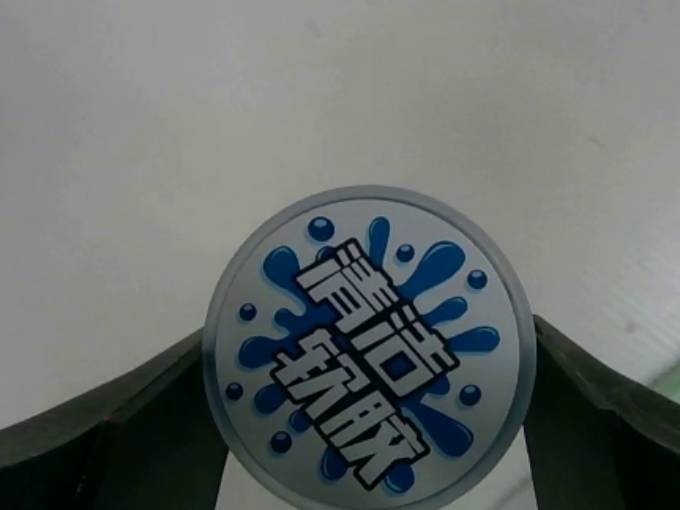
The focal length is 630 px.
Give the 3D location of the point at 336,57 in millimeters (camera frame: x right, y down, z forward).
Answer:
(-1, -102, 324)

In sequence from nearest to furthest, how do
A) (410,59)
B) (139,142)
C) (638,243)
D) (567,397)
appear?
(567,397) → (638,243) → (410,59) → (139,142)

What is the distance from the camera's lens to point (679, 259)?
0.842 feet

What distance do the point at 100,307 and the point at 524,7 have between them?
0.262m

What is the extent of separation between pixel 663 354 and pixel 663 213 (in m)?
0.062

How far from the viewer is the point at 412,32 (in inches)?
12.46

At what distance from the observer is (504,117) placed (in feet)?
0.960

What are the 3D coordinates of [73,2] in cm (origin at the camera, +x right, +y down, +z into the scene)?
(-15.6, -14.9, 38.0)

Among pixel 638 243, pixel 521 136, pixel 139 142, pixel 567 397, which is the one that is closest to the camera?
pixel 567 397

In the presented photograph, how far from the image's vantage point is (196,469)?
0.383 feet

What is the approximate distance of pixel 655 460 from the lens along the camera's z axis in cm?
6.4

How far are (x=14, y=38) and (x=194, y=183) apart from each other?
0.159 m

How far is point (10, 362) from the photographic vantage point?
0.334 m

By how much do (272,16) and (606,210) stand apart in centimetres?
20.3

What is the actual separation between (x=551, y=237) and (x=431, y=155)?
0.069 meters

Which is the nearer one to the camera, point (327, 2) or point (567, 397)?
point (567, 397)

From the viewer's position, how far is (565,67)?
291mm

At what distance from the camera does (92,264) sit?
1.094 feet

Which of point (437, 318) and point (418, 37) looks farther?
point (418, 37)

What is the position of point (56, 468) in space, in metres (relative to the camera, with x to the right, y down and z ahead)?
(-0.031, 0.024, 0.072)

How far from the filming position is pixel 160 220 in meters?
0.329

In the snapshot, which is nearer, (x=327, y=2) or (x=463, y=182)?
(x=463, y=182)
